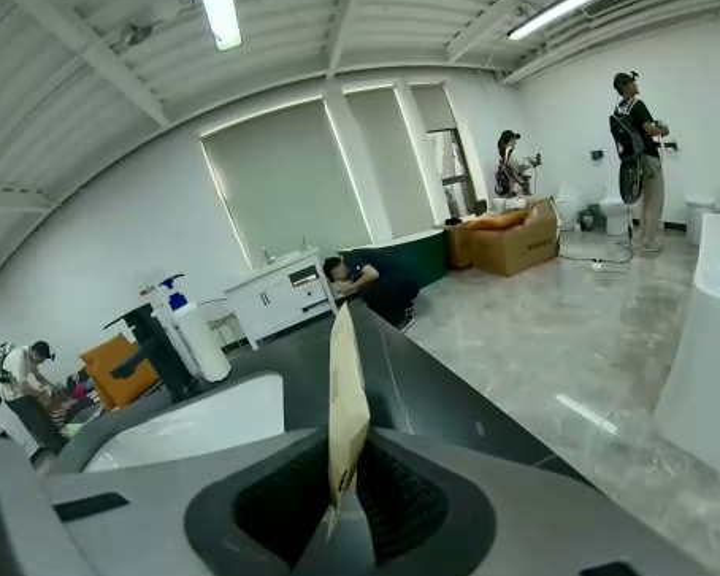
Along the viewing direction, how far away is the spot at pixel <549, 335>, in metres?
Approximately 1.258 metres.

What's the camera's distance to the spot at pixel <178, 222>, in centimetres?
Around 239.2 centimetres.

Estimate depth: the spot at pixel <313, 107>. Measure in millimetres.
Maybe 2669 millimetres.

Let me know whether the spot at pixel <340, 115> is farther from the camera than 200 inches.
no

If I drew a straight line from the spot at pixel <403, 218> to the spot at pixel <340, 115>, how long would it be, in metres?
It's about 1.586 metres.

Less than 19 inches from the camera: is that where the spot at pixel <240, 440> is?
yes

